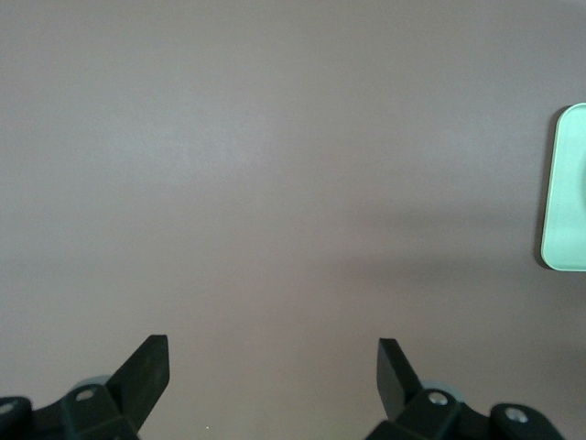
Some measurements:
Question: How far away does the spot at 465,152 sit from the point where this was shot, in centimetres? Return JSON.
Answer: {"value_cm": 56.7}

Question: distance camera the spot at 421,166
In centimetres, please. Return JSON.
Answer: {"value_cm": 57.2}

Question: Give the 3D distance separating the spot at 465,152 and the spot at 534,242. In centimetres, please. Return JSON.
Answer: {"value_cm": 19.0}

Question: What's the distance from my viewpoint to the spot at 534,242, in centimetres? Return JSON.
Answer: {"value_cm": 58.2}

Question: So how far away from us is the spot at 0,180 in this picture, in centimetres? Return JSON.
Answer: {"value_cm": 59.8}

